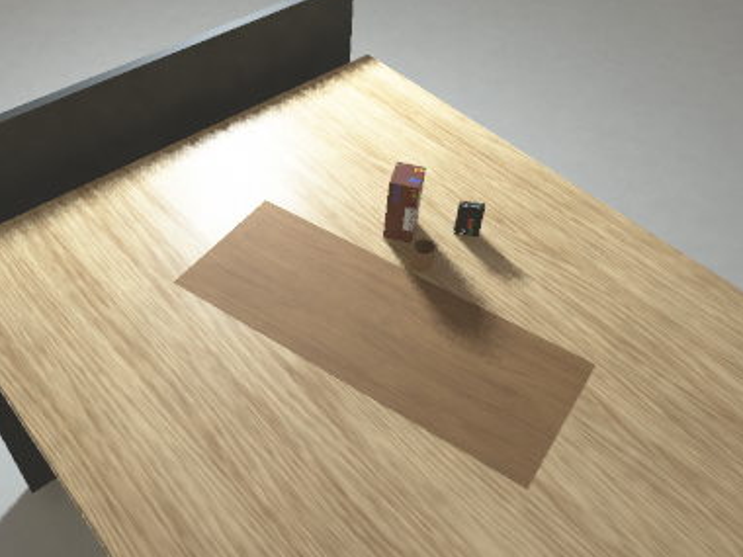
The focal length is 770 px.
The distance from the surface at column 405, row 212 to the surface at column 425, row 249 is 2 inches.
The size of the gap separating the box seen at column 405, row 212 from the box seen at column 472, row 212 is 2 inches.
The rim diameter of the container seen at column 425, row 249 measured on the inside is 1 inch.
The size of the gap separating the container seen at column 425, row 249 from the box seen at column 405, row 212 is 1 inch.
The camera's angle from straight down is 42°.
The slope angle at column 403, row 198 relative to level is 90°.
